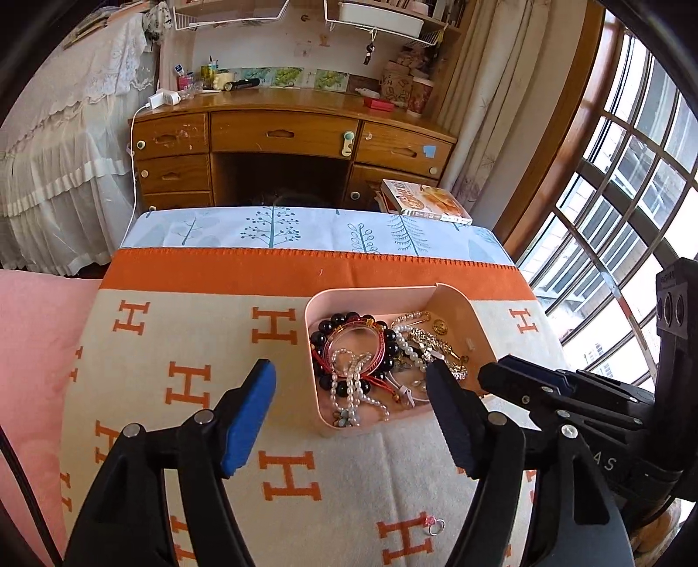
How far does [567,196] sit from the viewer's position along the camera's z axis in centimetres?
60.7

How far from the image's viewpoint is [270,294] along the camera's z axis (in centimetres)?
29.2

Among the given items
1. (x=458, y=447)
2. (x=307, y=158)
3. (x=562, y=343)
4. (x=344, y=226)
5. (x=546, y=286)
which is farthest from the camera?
(x=546, y=286)

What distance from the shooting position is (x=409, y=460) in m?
0.203

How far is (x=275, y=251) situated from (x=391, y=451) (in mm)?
268

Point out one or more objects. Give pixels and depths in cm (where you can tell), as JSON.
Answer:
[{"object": "white pearl strand", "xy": [349, 384]}, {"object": "blanket", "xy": [175, 349], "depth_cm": 22.6}, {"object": "pink stone", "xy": [435, 527]}, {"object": "black bead bracelet", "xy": [325, 329]}, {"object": "wooden desk", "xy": [284, 131], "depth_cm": 73.0}, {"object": "pink cushion", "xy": [26, 332]}]

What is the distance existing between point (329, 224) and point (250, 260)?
0.137 meters

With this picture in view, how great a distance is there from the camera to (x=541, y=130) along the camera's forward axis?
0.539m

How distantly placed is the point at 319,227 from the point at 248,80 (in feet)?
3.520

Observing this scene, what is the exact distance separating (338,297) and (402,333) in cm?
8.0

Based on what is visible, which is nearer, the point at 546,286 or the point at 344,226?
the point at 344,226

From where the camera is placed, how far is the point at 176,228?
0.335 metres

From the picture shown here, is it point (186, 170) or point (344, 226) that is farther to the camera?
point (186, 170)

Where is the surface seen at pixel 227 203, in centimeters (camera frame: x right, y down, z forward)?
(-51.2, -39.5, 101.1)

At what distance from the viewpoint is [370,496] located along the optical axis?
0.178 m

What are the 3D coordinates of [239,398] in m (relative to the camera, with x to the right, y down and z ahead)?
(-0.039, 0.037, 0.086)

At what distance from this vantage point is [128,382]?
18.9 centimetres

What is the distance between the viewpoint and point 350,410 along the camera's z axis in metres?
0.207
